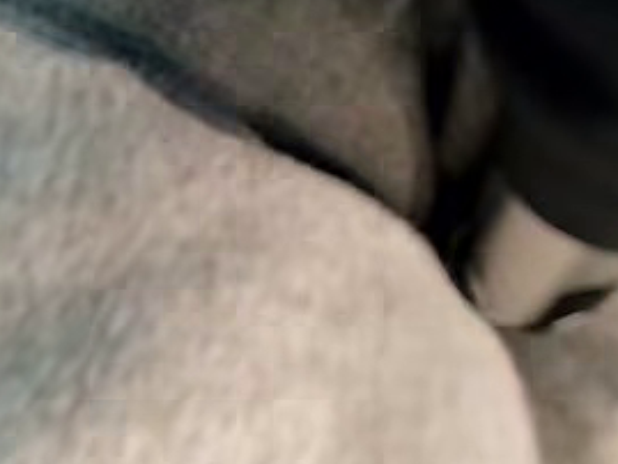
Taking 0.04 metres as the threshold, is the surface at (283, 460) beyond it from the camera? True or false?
True.
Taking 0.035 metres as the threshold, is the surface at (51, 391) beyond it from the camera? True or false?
True.
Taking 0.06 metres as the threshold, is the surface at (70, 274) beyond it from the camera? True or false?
True.
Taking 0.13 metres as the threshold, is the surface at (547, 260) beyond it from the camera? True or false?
False.
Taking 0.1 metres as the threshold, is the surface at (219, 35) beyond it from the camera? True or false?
False.
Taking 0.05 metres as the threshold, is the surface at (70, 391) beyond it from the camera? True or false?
True.
